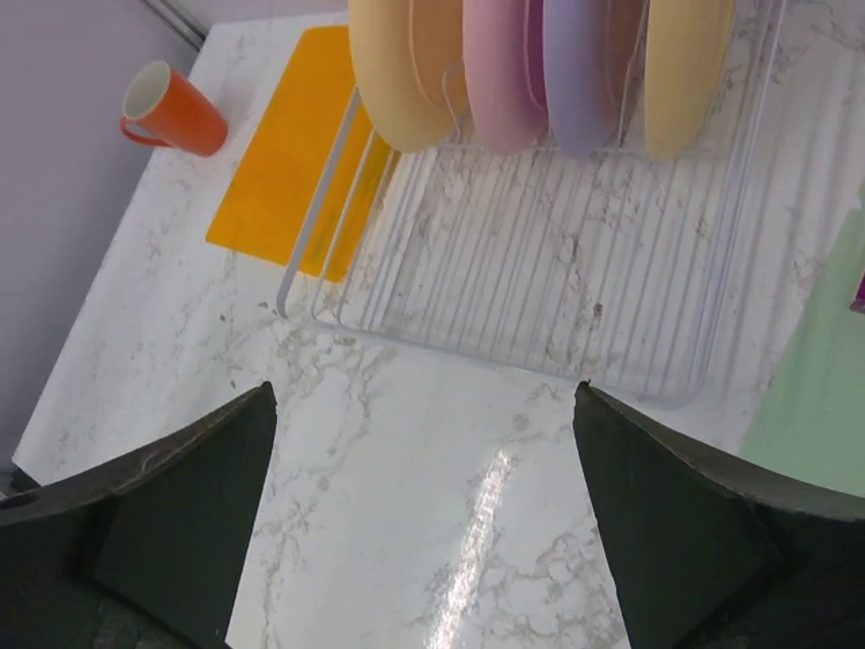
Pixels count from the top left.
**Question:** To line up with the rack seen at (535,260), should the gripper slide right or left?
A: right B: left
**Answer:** A

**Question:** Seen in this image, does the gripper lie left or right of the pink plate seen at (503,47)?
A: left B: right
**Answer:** A

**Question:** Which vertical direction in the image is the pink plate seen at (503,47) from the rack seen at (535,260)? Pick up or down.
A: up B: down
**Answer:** A

